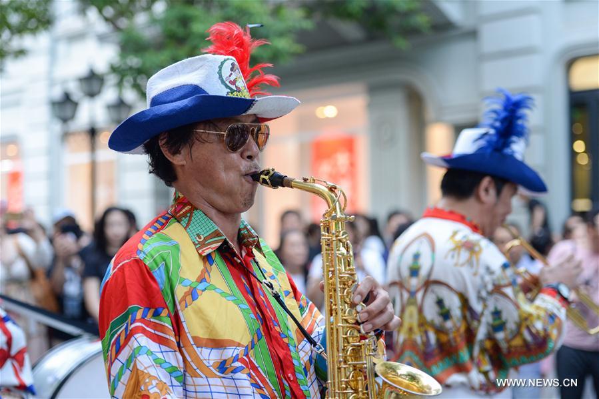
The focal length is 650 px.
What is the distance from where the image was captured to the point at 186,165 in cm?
226

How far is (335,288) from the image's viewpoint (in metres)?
2.29

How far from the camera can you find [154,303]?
1.94m

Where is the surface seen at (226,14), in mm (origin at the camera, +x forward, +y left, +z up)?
(9719, 1090, 2750)

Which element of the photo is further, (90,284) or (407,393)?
(90,284)

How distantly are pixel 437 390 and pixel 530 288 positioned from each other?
2111 millimetres

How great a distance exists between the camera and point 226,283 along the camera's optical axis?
2.13 m

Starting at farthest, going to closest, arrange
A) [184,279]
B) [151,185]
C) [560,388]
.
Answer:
[151,185] > [560,388] > [184,279]

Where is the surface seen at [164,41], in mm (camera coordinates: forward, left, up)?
(11094, 2296, 2686)

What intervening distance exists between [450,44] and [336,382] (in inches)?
440

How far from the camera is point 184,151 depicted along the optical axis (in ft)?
7.36

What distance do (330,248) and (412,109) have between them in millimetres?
11597

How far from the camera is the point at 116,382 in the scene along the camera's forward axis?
190cm

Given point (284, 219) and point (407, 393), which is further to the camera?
point (284, 219)

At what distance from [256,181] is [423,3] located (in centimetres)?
1023

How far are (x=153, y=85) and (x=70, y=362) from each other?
1.99m

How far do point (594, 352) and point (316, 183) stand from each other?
3.94m

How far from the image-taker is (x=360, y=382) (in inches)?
88.6

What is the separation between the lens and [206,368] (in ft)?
6.43

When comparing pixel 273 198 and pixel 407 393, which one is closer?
pixel 407 393

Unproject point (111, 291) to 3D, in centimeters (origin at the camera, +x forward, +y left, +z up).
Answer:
(195, 56, -27)

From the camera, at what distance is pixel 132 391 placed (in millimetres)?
1860

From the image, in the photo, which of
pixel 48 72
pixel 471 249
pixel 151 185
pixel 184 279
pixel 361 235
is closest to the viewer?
pixel 184 279
